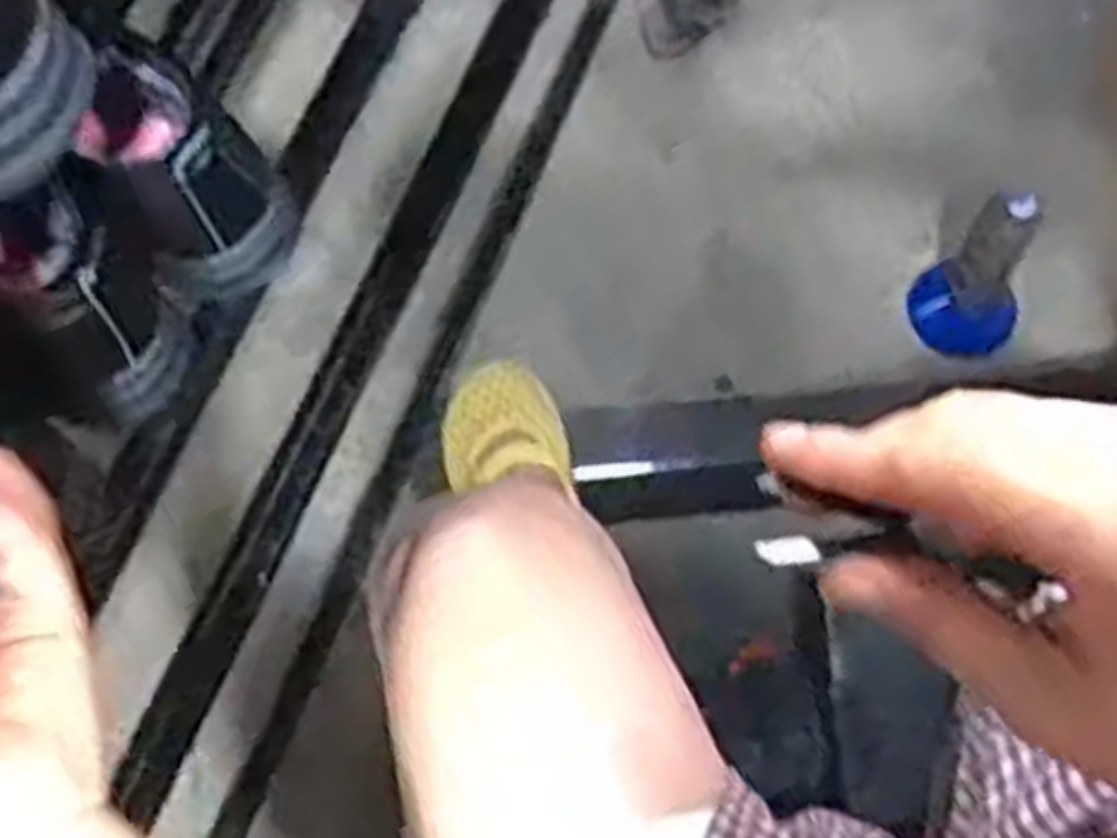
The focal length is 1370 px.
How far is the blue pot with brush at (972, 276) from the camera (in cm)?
129.6
